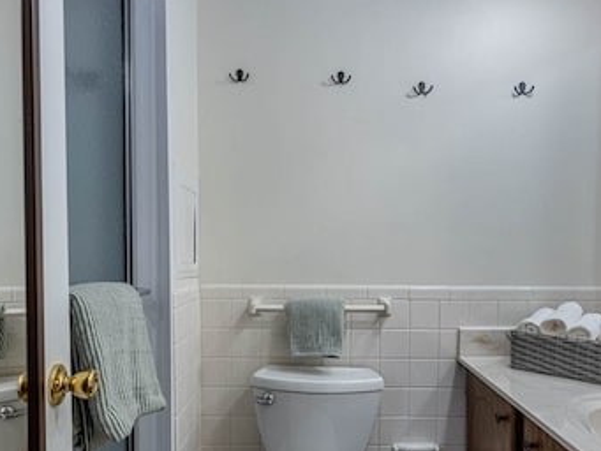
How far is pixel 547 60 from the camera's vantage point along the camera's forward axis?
181cm

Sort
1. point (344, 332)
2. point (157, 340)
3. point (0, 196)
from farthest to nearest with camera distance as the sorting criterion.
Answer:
point (344, 332)
point (157, 340)
point (0, 196)

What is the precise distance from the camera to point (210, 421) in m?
1.78

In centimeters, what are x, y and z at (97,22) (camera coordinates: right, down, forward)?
(-52, -52, 136)

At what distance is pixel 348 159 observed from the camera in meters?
1.83

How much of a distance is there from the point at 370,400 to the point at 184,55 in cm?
131

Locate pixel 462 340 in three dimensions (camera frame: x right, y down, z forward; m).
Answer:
(0.60, 0.43, 1.73)

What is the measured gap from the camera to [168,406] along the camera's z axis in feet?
4.65

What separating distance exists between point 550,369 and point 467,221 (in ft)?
1.96

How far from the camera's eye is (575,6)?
182cm

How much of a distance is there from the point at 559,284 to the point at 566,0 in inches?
41.0

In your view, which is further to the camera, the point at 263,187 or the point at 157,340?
the point at 263,187

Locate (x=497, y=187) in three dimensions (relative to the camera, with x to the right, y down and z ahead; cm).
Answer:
(74, -13, 179)

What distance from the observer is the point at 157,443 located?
144 cm

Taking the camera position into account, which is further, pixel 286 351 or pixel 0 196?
pixel 286 351

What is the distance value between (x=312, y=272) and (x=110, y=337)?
3.03 feet

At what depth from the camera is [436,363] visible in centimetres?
174

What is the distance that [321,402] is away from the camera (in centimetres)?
154

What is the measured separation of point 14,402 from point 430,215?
1431mm

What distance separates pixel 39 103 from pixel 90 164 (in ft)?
1.54

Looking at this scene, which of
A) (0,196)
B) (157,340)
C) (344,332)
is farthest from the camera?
(344,332)

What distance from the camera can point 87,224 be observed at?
1.23 metres

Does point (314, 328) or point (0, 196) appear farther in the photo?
point (314, 328)
